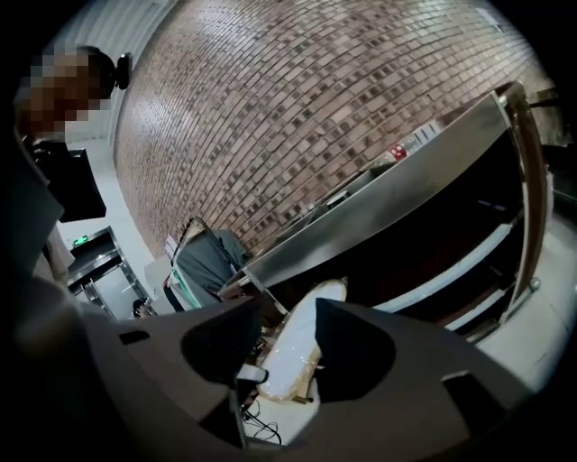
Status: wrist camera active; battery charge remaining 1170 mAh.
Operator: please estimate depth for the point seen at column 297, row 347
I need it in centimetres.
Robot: 16.1 centimeters
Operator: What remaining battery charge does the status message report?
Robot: 1170 mAh
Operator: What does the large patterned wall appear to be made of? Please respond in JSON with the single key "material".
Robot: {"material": "brick"}
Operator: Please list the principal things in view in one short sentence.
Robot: The view includes a patterned wall, a long metallic-looking surface with dark open space beneath it, a person, a grey bag-like item, some cables and dark gripper jaws.
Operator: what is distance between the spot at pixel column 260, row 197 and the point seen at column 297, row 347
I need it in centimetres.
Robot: 78.9 centimeters
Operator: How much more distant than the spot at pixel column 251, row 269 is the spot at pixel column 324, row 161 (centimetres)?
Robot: 30.7 centimeters
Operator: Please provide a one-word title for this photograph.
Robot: Workspace
